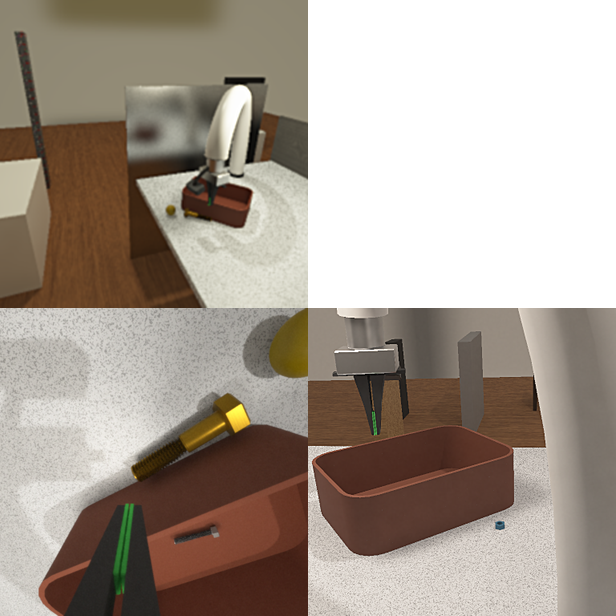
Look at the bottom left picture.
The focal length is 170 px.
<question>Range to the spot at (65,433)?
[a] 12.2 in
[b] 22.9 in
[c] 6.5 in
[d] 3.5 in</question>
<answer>c</answer>
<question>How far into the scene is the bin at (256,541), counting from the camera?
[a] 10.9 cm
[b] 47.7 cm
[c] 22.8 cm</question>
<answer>c</answer>
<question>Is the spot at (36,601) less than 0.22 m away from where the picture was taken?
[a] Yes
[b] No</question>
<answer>b</answer>
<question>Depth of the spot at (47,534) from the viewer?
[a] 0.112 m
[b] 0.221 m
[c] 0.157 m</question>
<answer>b</answer>
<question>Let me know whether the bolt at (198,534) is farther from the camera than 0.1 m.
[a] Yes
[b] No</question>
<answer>a</answer>
